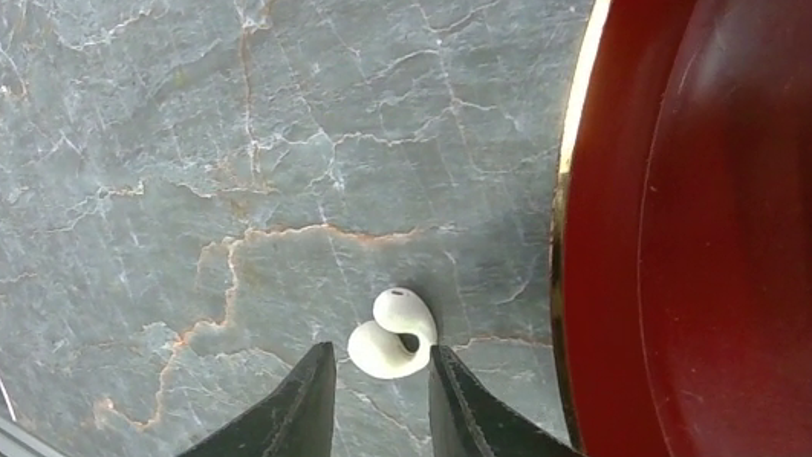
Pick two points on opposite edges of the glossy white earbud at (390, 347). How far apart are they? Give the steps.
True size: about 2.7 cm
Edge pixels: (371, 374), (423, 301)
Size in the image = sqrt((423 - 371)^2 + (374 - 301)^2) = 90 px
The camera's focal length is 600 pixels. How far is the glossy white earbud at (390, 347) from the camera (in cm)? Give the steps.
Depth = focal length * true size / size in the image = 600 * 2.7 / 90 = 18.0 cm
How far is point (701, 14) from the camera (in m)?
0.10
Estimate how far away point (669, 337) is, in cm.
12.9
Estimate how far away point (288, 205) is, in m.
0.19
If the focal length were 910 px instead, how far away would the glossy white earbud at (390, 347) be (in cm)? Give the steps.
Depth = focal length * true size / size in the image = 910 * 2.7 / 90 = 27.3 cm
